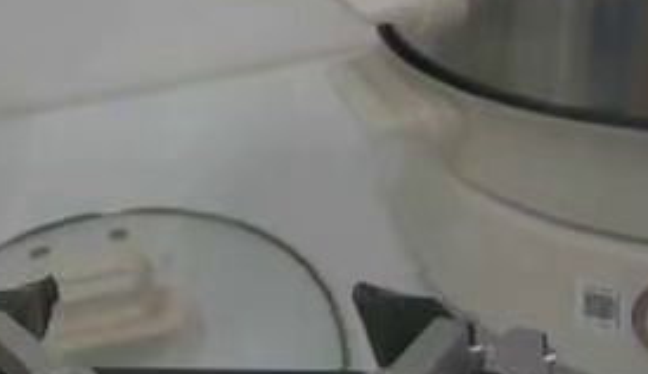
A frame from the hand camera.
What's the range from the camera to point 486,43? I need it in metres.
0.336m
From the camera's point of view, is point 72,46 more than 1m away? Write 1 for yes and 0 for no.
0
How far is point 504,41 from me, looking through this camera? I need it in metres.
0.328m
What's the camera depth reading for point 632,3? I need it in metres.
0.291m
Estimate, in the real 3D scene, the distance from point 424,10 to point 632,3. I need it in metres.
0.079m
